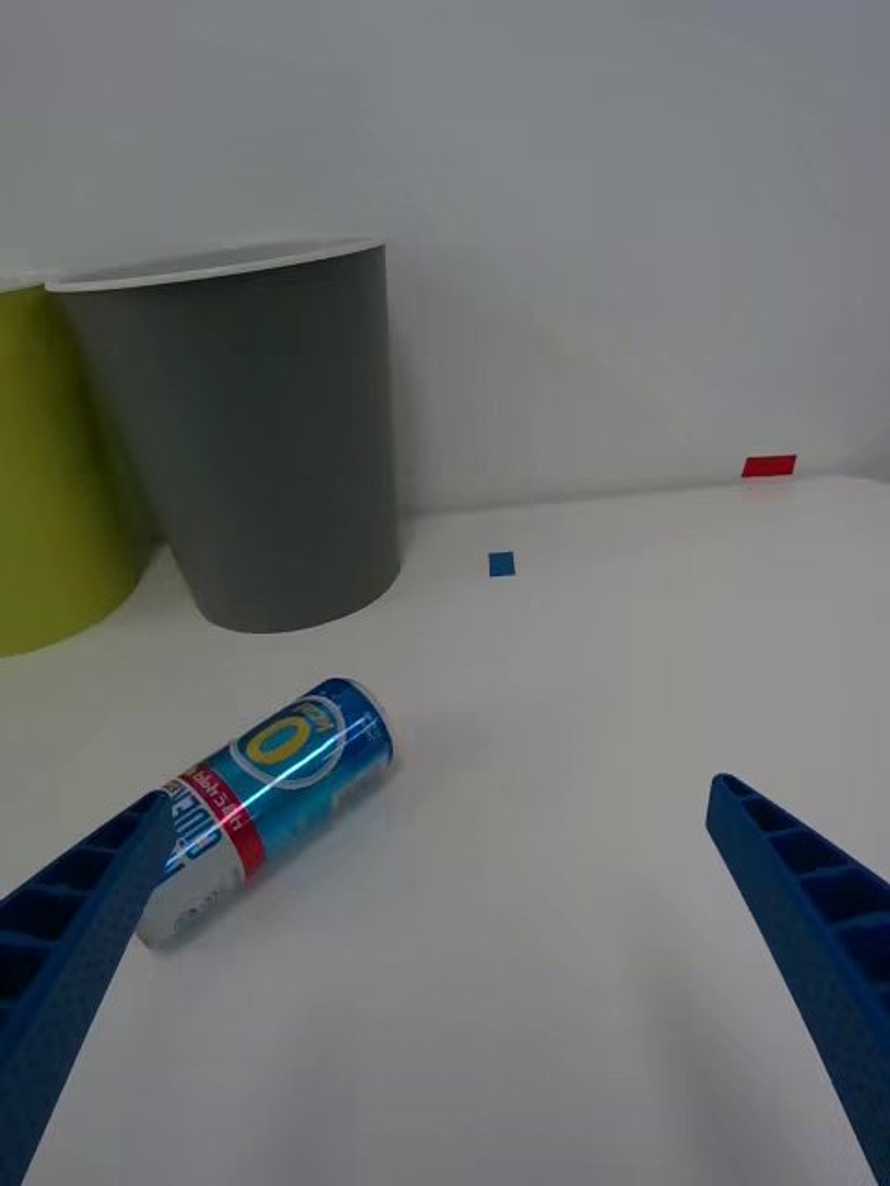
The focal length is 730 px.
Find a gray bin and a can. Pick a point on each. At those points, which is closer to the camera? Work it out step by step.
Gray bin: at (258, 417), depth ~ 41.2 cm
Can: at (286, 781), depth ~ 31.1 cm
Compare the depths: 31.1 < 41.2
Closer: can
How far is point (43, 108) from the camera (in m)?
0.494
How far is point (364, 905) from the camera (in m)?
0.302
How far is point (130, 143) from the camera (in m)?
0.505
